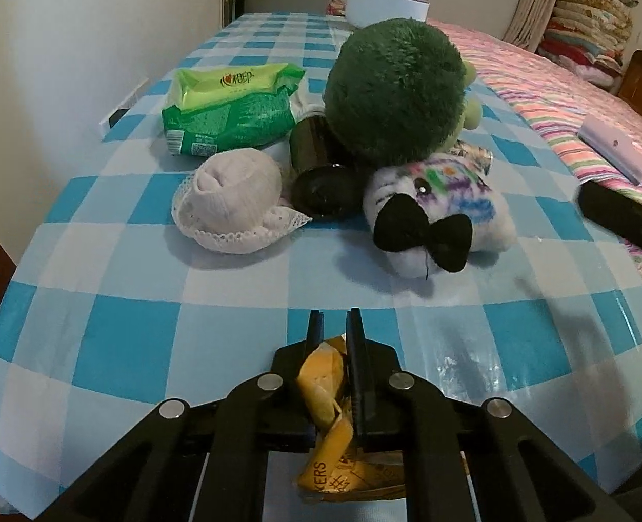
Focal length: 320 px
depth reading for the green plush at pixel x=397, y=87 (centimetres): 13.4
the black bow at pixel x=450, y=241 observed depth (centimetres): 15.1
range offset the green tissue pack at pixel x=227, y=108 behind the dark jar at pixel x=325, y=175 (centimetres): 5.9
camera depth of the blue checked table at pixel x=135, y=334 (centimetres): 14.0
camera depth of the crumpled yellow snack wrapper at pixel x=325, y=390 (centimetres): 7.8
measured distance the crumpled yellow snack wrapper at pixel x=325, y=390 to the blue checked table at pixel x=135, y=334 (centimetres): 11.5
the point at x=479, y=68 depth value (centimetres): 57.6
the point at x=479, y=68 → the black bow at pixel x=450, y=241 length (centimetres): 68.5
